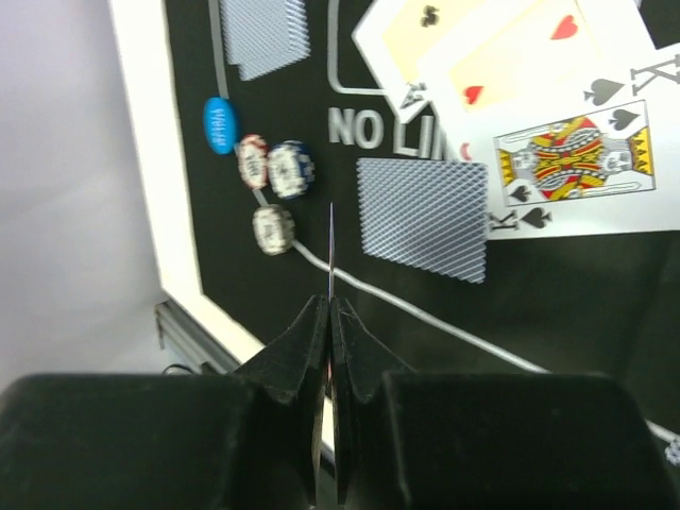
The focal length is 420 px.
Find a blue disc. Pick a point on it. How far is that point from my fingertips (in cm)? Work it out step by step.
Where the fingertips would meet: at (329, 306), depth ~ 14.9 cm
Blue disc: at (220, 124), depth ~ 37.4 cm
Ahead = object depth - fingertip depth = 37.4 - 14.9 = 22.5 cm
Right of the fingertips ~ -10.2 cm
Down from the fingertips ~ -13.4 cm
Distance = sqrt(ahead**2 + right**2 + down**2) = sqrt(22.5**2 + (-10.2)**2 + (-13.4)**2) = 28.1 cm
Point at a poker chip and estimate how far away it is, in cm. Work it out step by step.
Location: (272, 222)
Edges: (269, 205), (279, 253)
Apparent size = sqrt((279 - 269)**2 + (253 - 205)**2) = 49 px
Physical size ~ 3.9 cm
Distance from the camera = focal length * physical size / apparent size = 420 * 3.9 / 49 = 33.4 cm
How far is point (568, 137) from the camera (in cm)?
16.8
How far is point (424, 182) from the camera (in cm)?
22.8
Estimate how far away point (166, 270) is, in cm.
64.1
